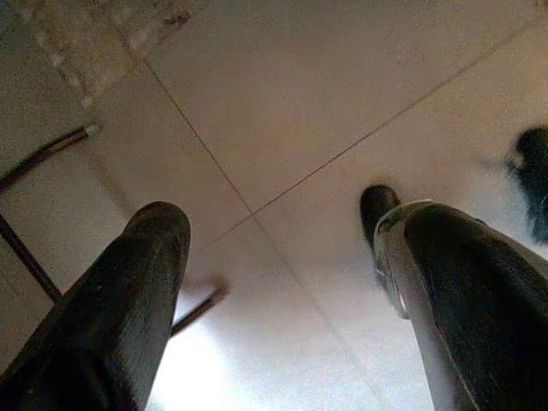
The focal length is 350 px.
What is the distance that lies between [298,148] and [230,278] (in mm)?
291

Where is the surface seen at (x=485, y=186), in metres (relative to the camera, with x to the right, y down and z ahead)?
(0.345, -0.028, 0.579)

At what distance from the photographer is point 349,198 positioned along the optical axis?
630 mm

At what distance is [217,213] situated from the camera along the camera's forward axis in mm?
693

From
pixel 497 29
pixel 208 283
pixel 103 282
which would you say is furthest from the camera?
pixel 208 283

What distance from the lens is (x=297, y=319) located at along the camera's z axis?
2.281ft

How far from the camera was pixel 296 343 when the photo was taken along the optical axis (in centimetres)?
70.3

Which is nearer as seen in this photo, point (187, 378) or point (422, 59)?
point (422, 59)

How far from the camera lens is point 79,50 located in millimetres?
709

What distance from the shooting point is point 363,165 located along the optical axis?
61.8cm

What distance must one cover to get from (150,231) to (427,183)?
1.944ft

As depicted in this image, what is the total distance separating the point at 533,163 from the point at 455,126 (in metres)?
0.131

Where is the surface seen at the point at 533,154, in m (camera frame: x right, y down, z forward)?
(0.407, -0.077, 0.555)

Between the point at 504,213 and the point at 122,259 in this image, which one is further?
the point at 504,213

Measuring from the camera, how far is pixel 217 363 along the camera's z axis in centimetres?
74.7

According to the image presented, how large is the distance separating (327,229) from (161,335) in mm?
582

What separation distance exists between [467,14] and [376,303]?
50.5 cm

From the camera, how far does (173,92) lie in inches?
26.68

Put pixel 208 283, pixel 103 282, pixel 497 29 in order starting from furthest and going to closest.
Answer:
pixel 208 283
pixel 497 29
pixel 103 282

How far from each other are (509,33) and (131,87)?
669 millimetres

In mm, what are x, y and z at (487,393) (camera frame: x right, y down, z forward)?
(40, 36, 66)

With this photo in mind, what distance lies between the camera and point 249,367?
0.732m
